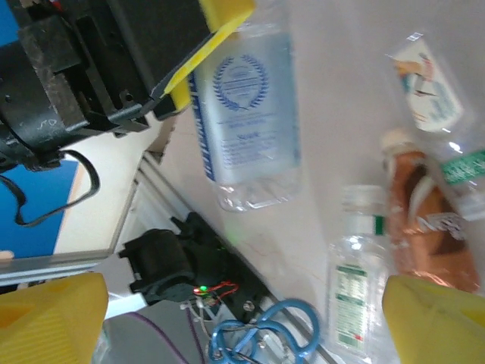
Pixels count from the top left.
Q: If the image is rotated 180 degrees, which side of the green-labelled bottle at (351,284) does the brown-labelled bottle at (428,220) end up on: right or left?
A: left
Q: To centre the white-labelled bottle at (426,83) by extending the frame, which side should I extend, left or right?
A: right
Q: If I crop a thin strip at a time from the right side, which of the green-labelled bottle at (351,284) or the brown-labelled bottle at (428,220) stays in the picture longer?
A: the green-labelled bottle
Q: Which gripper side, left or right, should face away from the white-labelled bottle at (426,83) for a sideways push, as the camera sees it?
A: left
